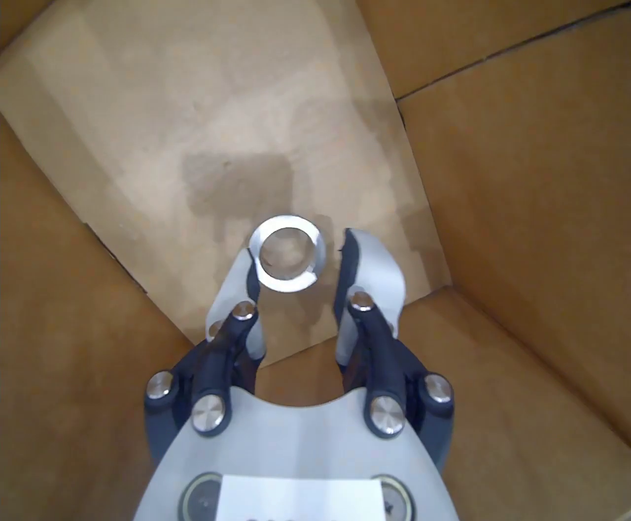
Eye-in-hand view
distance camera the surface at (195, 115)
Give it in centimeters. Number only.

13.4

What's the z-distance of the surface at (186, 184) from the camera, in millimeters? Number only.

148

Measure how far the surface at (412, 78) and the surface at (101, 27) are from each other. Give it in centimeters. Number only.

16.9

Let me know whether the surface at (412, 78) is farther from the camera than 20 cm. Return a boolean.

False

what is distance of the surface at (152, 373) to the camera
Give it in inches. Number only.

5.9

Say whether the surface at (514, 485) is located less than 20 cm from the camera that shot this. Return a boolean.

True

